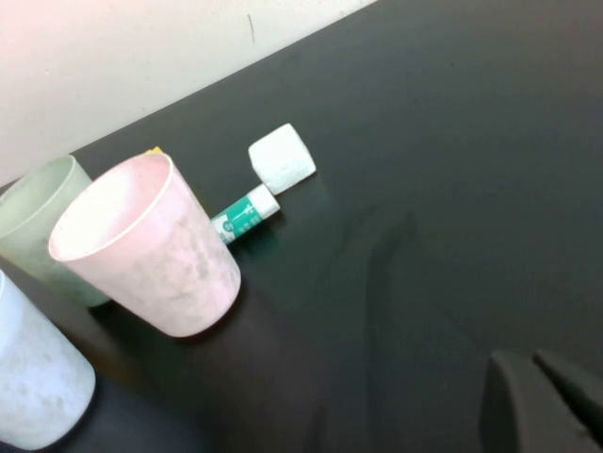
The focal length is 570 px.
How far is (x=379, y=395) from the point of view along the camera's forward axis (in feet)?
0.714

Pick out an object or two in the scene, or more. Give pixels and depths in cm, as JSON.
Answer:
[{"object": "small green-and-white tube", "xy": [244, 216], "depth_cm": 32.5}]

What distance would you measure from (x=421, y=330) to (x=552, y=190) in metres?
0.084

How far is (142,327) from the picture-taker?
319mm

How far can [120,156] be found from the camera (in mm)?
533

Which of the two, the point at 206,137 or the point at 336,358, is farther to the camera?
the point at 206,137

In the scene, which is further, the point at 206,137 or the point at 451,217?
the point at 206,137

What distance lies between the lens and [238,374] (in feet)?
0.852

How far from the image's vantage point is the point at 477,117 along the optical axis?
301mm

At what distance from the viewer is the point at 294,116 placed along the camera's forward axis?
40.0 centimetres

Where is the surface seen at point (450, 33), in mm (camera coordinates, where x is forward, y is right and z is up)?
(371, 102, 129)

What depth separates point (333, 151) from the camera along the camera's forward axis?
34.5 centimetres

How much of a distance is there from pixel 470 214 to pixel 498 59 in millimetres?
119

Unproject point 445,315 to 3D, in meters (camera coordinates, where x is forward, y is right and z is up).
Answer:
(0.227, 0.060, -0.033)

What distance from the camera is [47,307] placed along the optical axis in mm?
388

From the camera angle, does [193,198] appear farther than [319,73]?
No

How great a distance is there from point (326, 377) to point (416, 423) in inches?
1.75

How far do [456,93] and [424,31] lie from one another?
8.9 centimetres
